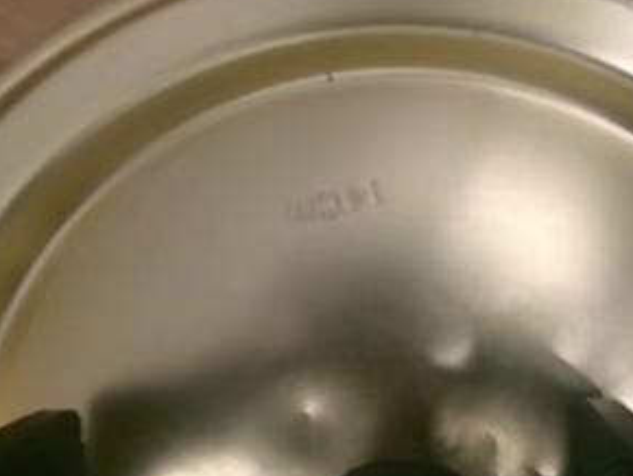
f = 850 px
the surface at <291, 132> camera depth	0.13 m
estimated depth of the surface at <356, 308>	0.14 m
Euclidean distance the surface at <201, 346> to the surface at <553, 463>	0.06 m
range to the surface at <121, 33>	0.12 m
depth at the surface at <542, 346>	0.13 m
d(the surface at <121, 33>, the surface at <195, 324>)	0.05 m
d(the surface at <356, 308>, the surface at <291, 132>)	0.03 m
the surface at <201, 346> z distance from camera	0.14 m
